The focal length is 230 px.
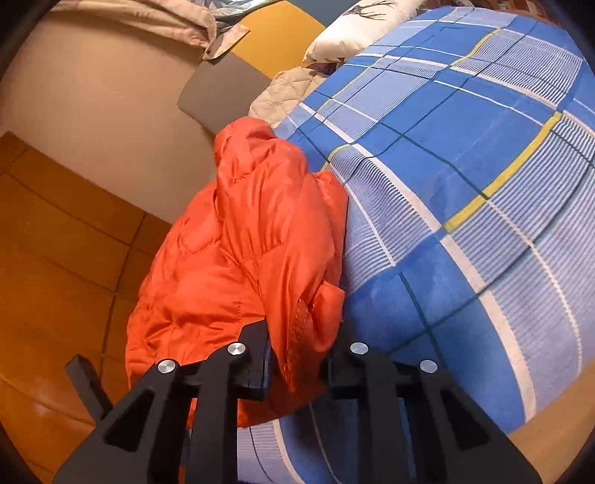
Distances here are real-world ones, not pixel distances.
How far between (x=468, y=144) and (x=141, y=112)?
1628 millimetres

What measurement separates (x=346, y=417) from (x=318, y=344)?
8.8 centimetres

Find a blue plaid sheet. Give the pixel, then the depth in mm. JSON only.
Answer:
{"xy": [465, 156], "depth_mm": 133}

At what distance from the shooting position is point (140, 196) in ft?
4.693

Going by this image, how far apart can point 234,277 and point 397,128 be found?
0.211 meters

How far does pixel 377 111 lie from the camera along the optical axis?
233mm

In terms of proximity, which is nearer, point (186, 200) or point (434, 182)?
point (434, 182)

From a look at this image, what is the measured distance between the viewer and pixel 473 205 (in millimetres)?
120

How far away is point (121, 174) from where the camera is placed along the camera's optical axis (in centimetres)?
125.9

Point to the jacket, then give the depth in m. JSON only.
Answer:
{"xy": [242, 253], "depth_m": 0.130}

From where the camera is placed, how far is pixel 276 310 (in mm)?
91

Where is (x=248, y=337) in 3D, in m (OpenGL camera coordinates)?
(-0.020, -0.037, -0.090)

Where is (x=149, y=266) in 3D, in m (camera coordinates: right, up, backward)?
(-0.995, -0.115, -1.313)

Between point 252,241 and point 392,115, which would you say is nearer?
point 252,241

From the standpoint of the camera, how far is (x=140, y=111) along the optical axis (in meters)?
1.002

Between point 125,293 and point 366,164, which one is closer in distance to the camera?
point 366,164

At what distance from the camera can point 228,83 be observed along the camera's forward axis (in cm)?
82.3

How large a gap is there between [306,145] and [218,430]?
0.343 metres

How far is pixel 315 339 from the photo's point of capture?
85 millimetres
